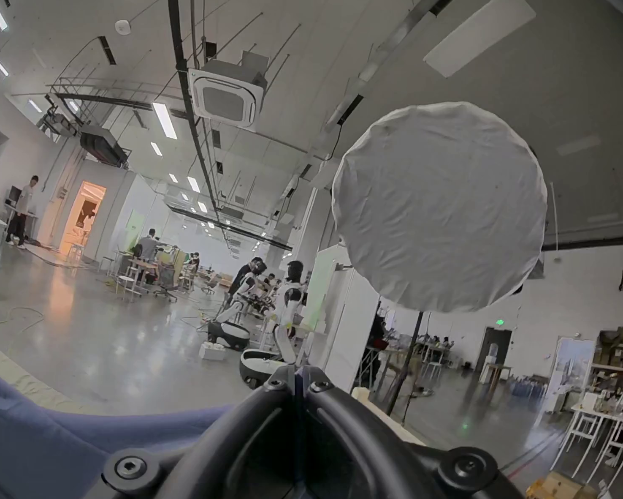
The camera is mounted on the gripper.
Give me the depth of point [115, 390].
about 1.3 meters
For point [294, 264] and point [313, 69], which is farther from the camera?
point [313, 69]
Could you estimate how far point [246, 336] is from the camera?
about 3.5 meters
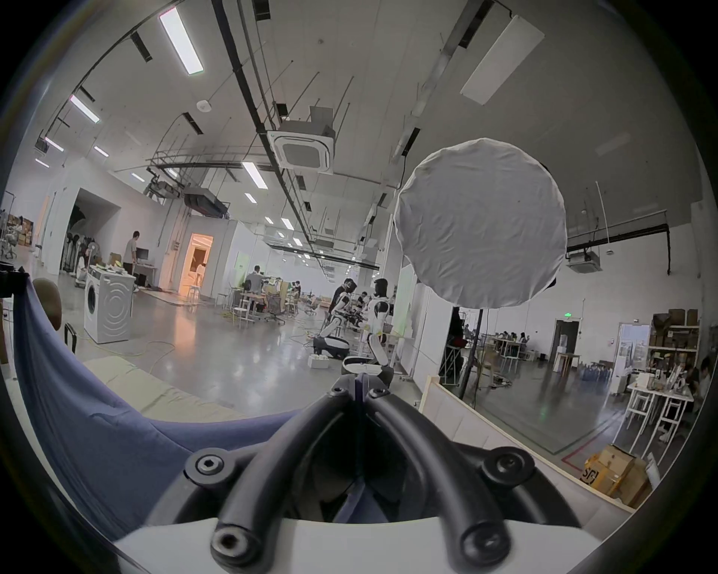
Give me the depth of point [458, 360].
about 3.5 meters
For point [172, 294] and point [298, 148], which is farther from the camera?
point [172, 294]
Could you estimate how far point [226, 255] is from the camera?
about 6.1 meters
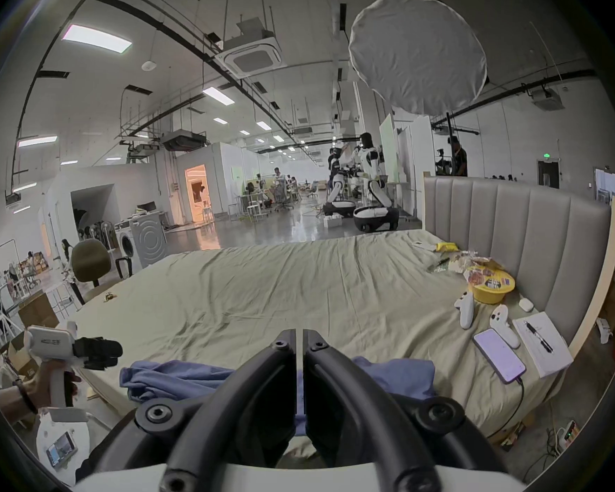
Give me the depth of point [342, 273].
about 0.8 meters
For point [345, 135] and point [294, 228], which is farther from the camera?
point [345, 135]
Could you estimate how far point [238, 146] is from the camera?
about 7.2 meters
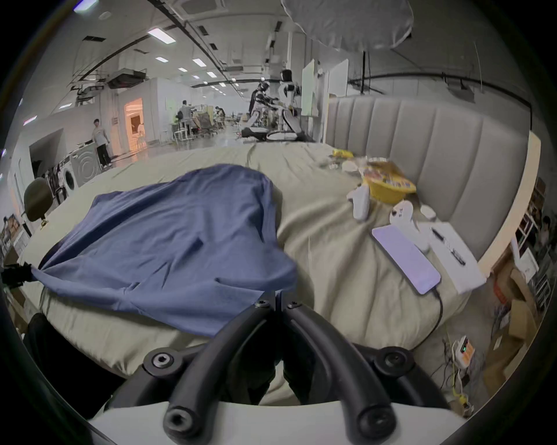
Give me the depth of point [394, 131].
about 0.5 meters
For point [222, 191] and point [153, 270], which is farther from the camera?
point [222, 191]
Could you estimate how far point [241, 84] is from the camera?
about 5.0 meters
